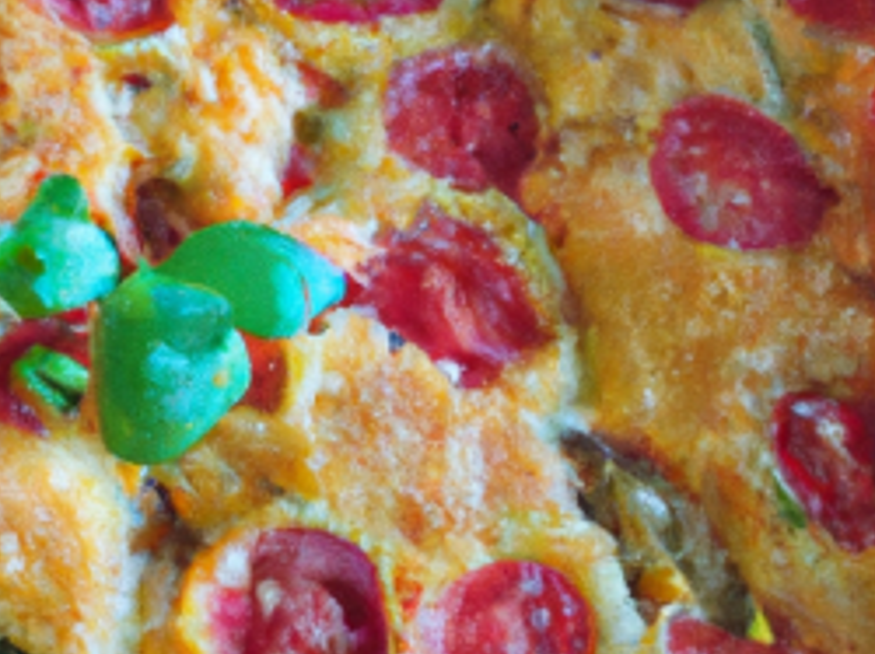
1. what is distance of the green herb garnish @ (166, 368) to the camera
Give it in centimeters. Tell me briefly.
In this image, the depth of the green herb garnish @ (166, 368) is roughly 24.9 cm.
